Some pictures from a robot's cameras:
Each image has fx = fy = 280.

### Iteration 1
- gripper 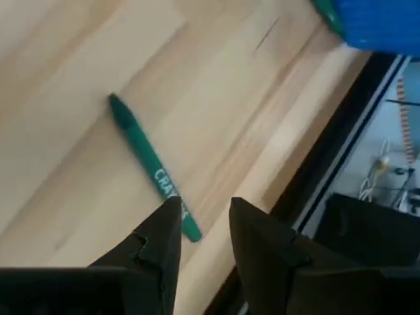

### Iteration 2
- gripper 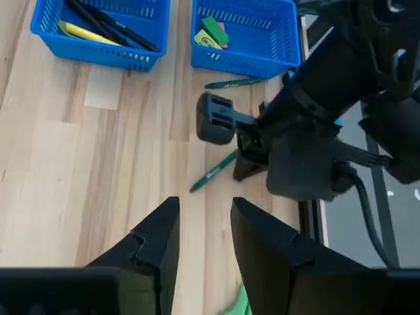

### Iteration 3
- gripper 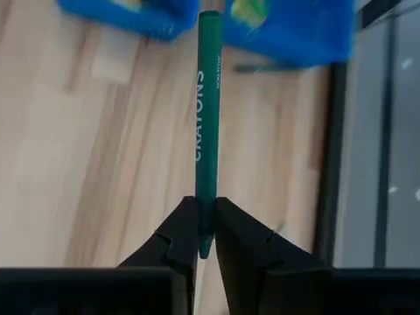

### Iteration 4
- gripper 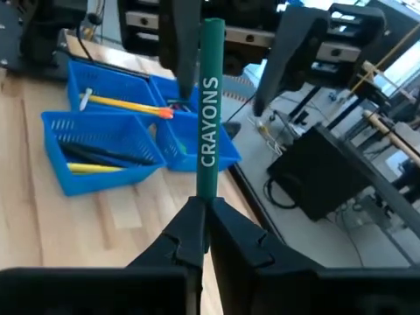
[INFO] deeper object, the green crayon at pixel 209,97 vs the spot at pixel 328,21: the spot at pixel 328,21
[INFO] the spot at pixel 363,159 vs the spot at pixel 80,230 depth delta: 202 centimeters
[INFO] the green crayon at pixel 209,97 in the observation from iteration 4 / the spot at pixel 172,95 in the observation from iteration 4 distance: 57 centimeters
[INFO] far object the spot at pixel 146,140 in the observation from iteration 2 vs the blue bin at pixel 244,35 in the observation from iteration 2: the blue bin at pixel 244,35 in the observation from iteration 2
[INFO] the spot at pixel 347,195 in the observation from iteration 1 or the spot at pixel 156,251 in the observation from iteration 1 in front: the spot at pixel 156,251 in the observation from iteration 1
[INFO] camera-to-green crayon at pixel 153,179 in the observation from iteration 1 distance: 13 centimeters
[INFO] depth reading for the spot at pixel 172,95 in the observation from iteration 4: 65 centimeters
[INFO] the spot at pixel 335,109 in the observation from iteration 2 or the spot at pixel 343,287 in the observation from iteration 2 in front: the spot at pixel 343,287 in the observation from iteration 2
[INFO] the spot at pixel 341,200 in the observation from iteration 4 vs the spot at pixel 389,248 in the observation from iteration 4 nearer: the spot at pixel 341,200 in the observation from iteration 4
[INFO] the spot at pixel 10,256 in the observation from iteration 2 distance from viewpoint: 27 centimeters
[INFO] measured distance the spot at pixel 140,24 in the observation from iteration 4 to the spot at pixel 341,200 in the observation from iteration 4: 232 centimeters
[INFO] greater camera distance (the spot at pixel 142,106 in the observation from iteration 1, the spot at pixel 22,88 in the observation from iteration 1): the spot at pixel 142,106 in the observation from iteration 1
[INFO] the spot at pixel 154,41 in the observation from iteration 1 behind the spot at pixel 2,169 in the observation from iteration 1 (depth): 3 centimeters
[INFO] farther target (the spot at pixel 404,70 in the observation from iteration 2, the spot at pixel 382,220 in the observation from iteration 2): the spot at pixel 382,220 in the observation from iteration 2
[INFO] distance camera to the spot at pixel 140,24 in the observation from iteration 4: 21 centimeters
